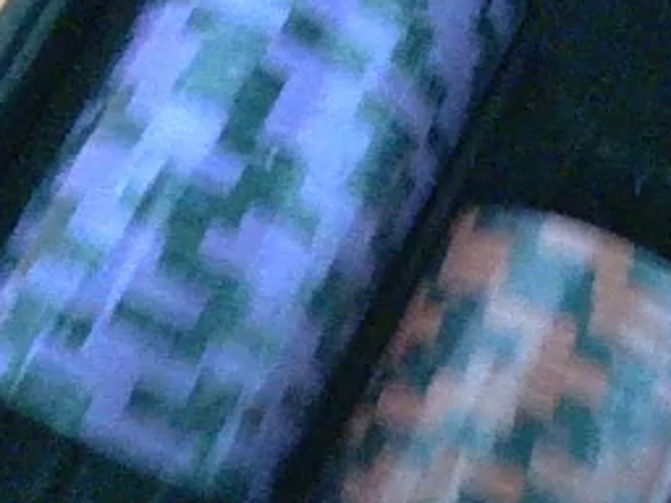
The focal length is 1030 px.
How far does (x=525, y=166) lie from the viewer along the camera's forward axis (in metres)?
0.140

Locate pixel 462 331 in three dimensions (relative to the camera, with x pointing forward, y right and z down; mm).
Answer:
(112, 14, 9)

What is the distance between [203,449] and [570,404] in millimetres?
38

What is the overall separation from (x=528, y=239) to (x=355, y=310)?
0.070 feet

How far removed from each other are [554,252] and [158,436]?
0.046 metres

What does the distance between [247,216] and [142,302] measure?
14mm

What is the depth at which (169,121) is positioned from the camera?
11.0 cm

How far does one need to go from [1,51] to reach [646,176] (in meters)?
0.082

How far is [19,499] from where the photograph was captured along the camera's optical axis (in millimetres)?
136

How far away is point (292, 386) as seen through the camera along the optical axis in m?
0.112

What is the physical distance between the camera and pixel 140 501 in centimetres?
13.7

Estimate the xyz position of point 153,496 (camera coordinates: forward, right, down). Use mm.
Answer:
(138, -24, 33)

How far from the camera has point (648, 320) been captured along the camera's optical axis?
10.8cm

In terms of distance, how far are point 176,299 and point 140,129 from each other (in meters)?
0.019

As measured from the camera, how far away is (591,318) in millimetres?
108

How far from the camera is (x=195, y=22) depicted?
0.373ft

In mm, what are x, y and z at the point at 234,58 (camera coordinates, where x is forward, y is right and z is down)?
(111, -10, -20)

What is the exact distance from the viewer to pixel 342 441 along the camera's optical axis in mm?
117
